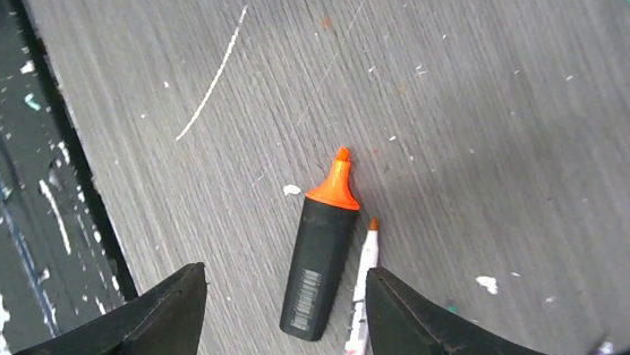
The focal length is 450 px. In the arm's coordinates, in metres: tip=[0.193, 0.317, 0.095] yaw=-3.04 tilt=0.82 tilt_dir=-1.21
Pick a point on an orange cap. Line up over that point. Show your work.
Orange cap: pixel (333, 193)
Where the gripper would land: (324, 246)
Gap right in the picture ≈ 0.005 m
Gap up in the picture ≈ 0.026 m
Picture right, in the arm's axes = (cos(yaw), sin(yaw)) = (cos(-3.04), sin(-3.04)) = (-0.995, -0.101)
Picture up, in the arm's axes = (-sin(yaw), cos(yaw)) = (0.101, -0.995)
Move = gap right · picture right + gap up · picture up = 0.005 · (-0.995, -0.101) + 0.026 · (0.101, -0.995) = (-0.002, -0.026) m
Target = tip + move = (0.193, 0.317) + (-0.002, -0.026) = (0.191, 0.291) m
Distance to move = √((-0.002)² + (-0.026)²) = 0.026 m
Lined up before the move (within 0.02 m)? 0.026 ≥ 0.02, so no
